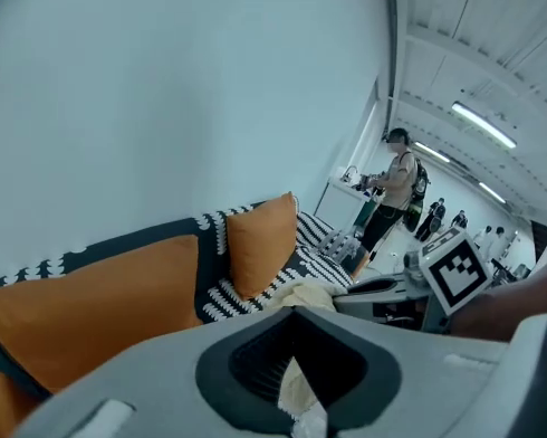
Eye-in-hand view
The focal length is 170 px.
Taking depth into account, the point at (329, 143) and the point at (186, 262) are 140.0 cm apart.
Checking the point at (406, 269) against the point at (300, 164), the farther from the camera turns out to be the point at (300, 164).
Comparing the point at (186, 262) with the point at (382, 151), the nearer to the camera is the point at (186, 262).
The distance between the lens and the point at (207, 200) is 63.0 cm.
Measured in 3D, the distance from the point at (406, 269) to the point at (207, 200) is 63.8 cm.
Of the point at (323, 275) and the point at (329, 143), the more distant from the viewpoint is the point at (329, 143).
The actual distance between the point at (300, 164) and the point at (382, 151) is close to 468.4 cm.
